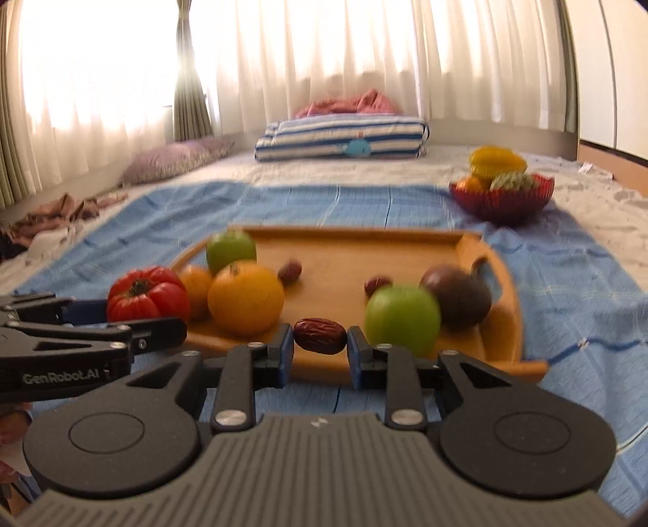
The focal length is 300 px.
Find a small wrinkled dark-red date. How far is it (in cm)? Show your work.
Location: (320, 335)
Opposite edges: (316, 352), (323, 318)
Apparent size = sqrt((323 - 316)^2 + (352 - 318)^2) = 35 px
Physical size ≈ 1.7 cm
Depth = focal length * physical size / apparent size = 300 * 1.7 / 35 = 14.6 cm
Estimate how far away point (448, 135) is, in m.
1.44
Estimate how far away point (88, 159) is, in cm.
104.6
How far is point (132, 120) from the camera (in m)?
1.25
